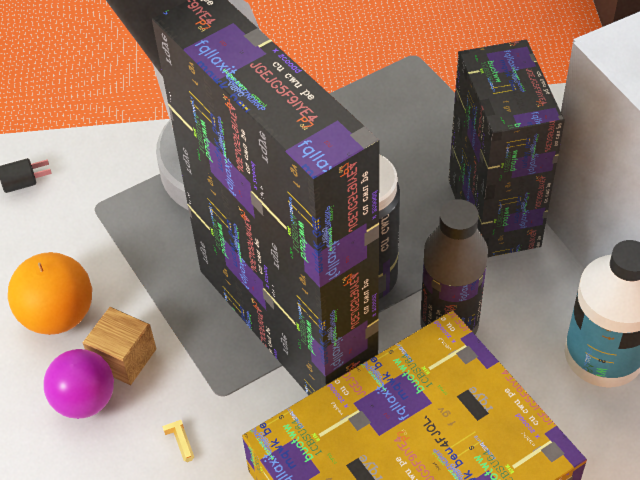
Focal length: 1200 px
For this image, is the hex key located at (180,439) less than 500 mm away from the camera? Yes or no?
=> No.
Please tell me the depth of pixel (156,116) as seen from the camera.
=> 2490 mm.
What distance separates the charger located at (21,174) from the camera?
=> 1144 mm.
